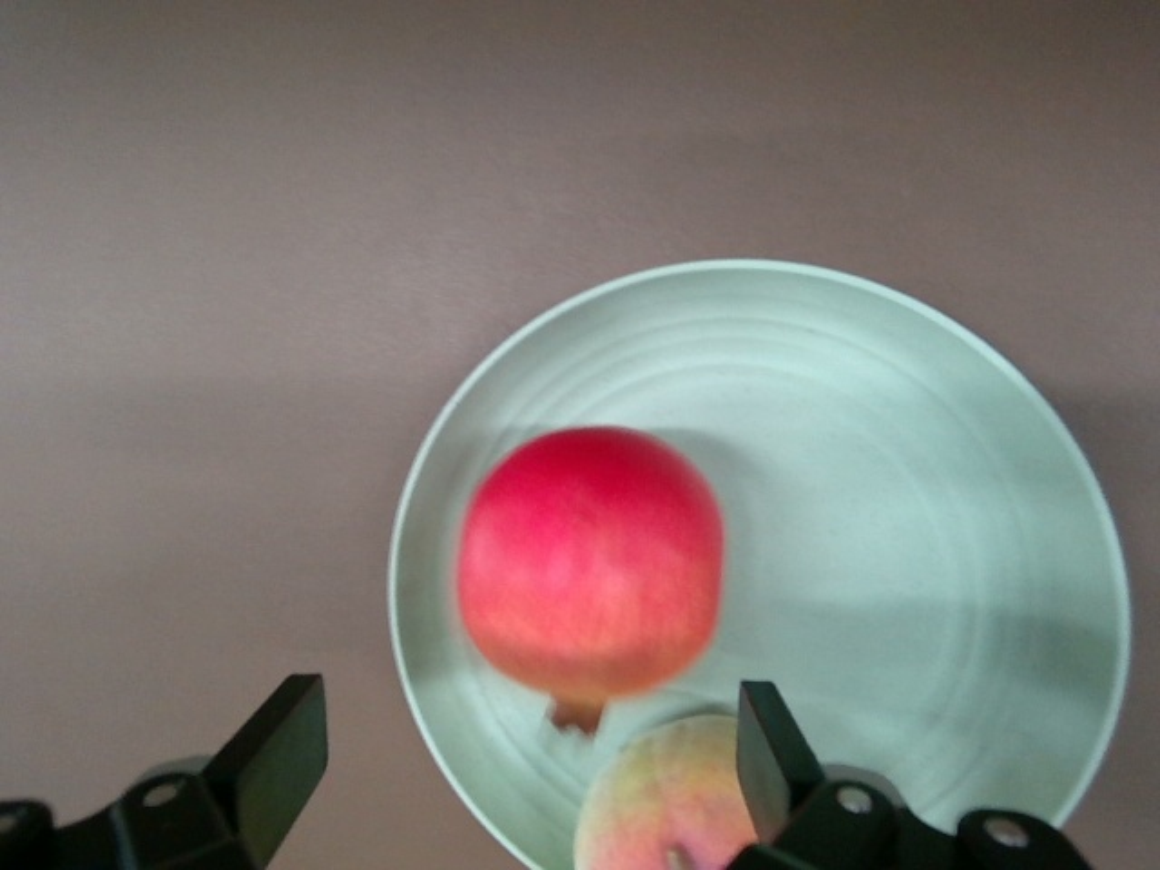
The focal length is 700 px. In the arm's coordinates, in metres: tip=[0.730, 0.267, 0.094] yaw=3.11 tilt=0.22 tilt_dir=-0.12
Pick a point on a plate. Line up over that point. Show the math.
Plate: pixel (907, 492)
Where the gripper would land: (559, 658)
Gap right in the image ≈ 0.100 m
Gap up in the image ≈ 0.034 m
Image right, in the arm's axes = (cos(yaw), sin(yaw)) = (cos(3.11), sin(3.11)) = (-1.000, 0.032)
Image up, in the arm's axes = (-sin(yaw), cos(yaw)) = (-0.032, -1.000)
Move = gap right * image right + gap up * image up = 0.100 * (-1.000, 0.032) + 0.034 * (-0.032, -1.000) = (-0.101, -0.031) m
New position = tip + move = (0.730, 0.267) + (-0.101, -0.031) = (0.629, 0.236) m
Length of the move = sqrt((-0.101)^2 + (-0.031)^2) = 0.106 m
Lined up already (within 0.02 m)? 0.106 >= 0.02, so no
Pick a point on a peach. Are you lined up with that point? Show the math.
Peach: pixel (680, 805)
Where the gripper would land: (559, 658)
Gap right in the image ≈ 0.031 m
Gap up in the image ≈ -0.048 m
Image right, in the arm's axes = (cos(yaw), sin(yaw)) = (cos(3.11), sin(3.11)) = (-1.000, 0.032)
Image up, in the arm's axes = (-sin(yaw), cos(yaw)) = (-0.032, -1.000)
Move = gap right * image right + gap up * image up = 0.031 * (-1.000, 0.032) + (-0.048) * (-0.032, -1.000) = (-0.029, 0.049) m
New position = tip + move = (0.730, 0.267) + (-0.029, 0.049) = (0.701, 0.316) m
Length of the move = sqrt((-0.029)^2 + 0.049^2) = 0.057 m
Lined up (within 0.02 m)? 0.057 >= 0.02, so no
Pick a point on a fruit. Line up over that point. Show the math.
Fruit: pixel (589, 560)
Where the gripper would land: (559, 658)
Gap right in the image ≈ 0.009 m
Gap up in the image ≈ 0.026 m
Image right, in the arm's axes = (cos(yaw), sin(yaw)) = (cos(3.11), sin(3.11)) = (-1.000, 0.032)
Image up, in the arm's axes = (-sin(yaw), cos(yaw)) = (-0.032, -1.000)
Move = gap right * image right + gap up * image up = 0.009 * (-1.000, 0.032) + 0.026 * (-0.032, -1.000) = (-0.010, -0.026) m
New position = tip + move = (0.730, 0.267) + (-0.010, -0.026) = (0.720, 0.241) m
Length of the move = sqrt((-0.010)^2 + (-0.026)^2) = 0.028 m
Lined up already (within 0.02 m)? 0.028 >= 0.02, so no
